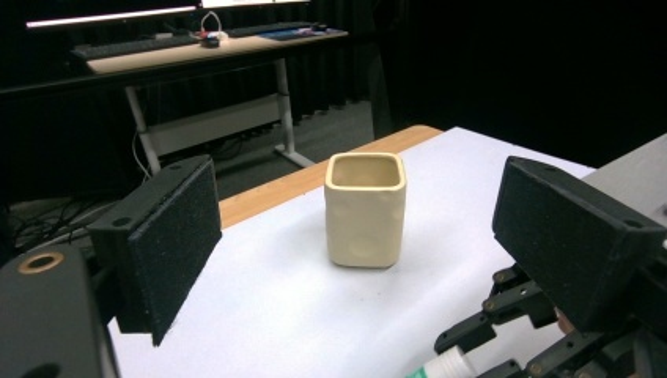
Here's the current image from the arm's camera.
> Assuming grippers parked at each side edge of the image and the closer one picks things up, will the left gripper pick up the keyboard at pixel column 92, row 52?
Yes.
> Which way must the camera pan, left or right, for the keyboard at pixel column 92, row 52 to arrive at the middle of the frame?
Left.
